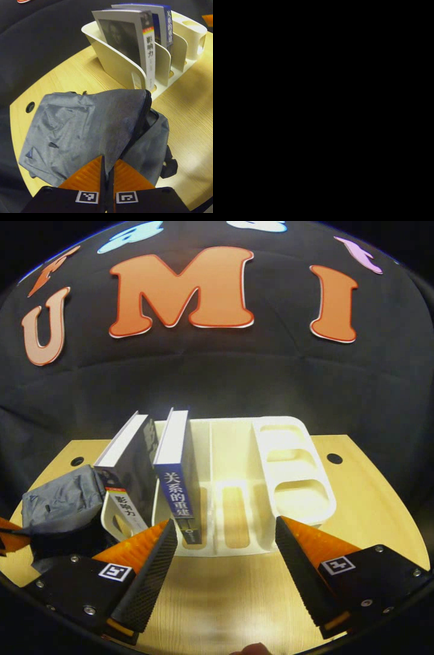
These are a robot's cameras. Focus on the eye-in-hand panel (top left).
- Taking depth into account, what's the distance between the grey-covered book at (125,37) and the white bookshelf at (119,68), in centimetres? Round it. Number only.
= 9
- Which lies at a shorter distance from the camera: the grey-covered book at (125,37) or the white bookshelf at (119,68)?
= grey-covered book
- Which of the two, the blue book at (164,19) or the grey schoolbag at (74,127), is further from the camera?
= grey schoolbag
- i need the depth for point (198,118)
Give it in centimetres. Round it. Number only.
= 26
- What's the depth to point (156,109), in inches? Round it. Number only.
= 12
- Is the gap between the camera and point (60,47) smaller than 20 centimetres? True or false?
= false
